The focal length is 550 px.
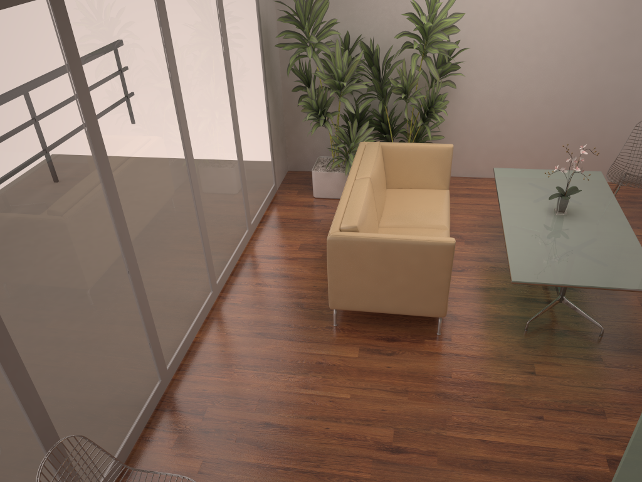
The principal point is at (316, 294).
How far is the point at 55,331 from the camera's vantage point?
2.57 m

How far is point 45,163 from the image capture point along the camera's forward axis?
241cm

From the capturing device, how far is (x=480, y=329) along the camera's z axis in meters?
4.15

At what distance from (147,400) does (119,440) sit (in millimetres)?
360

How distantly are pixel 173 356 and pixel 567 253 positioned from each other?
9.39ft

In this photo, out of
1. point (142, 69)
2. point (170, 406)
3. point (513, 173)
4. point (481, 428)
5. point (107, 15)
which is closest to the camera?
point (107, 15)

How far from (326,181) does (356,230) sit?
223cm

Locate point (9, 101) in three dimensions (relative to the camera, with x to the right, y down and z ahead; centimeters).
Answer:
(-121, -76, 218)

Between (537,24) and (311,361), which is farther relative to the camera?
(537,24)

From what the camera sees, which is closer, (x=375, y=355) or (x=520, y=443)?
(x=520, y=443)

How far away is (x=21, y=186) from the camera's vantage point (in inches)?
89.7

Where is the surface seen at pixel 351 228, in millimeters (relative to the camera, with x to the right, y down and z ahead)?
(238, -456, 3827)

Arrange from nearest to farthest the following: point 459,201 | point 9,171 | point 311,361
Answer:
point 9,171, point 311,361, point 459,201

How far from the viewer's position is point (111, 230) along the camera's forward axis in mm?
2970

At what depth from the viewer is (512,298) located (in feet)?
14.6

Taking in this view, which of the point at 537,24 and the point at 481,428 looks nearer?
the point at 481,428

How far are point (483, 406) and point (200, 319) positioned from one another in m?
2.16

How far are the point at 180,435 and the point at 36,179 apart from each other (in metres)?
1.78

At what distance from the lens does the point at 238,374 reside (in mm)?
3871

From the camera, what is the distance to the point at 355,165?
186 inches

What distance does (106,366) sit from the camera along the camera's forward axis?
3022mm

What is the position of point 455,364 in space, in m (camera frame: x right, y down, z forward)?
(0.96, 0.49, 3.85)

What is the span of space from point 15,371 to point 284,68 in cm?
469
